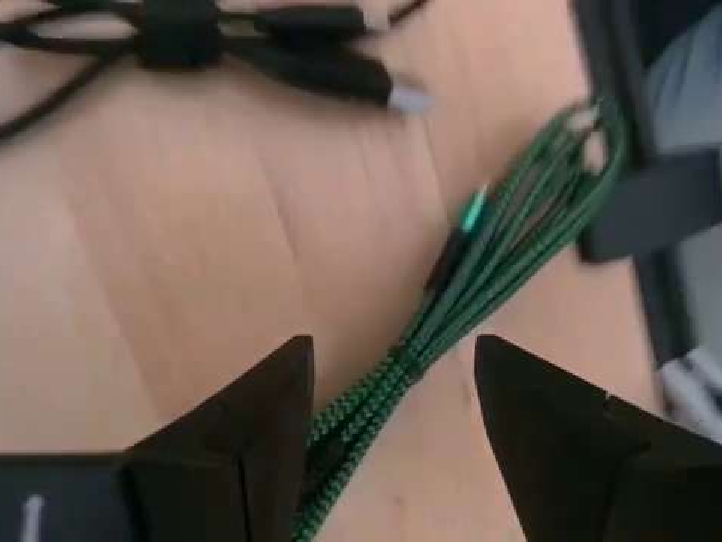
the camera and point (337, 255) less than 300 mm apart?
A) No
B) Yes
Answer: B)
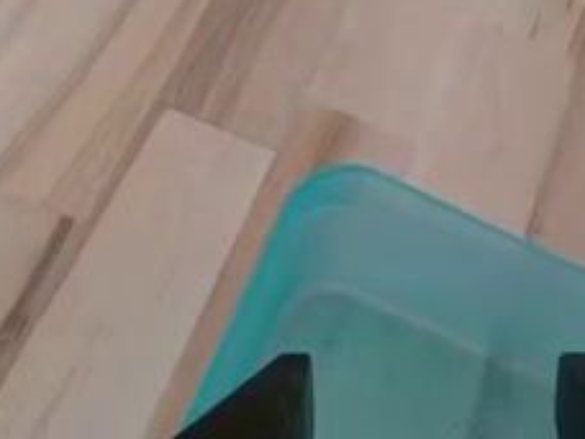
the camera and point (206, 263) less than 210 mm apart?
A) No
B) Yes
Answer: A)
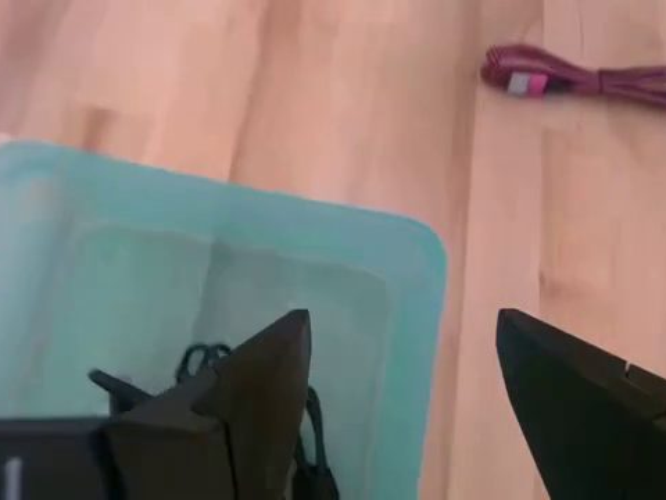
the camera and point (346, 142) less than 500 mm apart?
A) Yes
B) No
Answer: A)
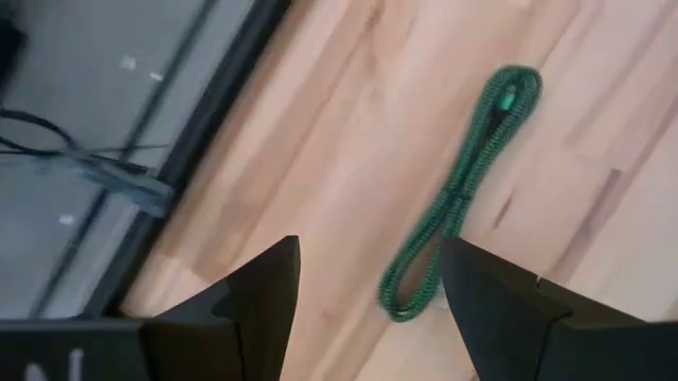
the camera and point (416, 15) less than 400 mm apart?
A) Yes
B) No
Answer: A)
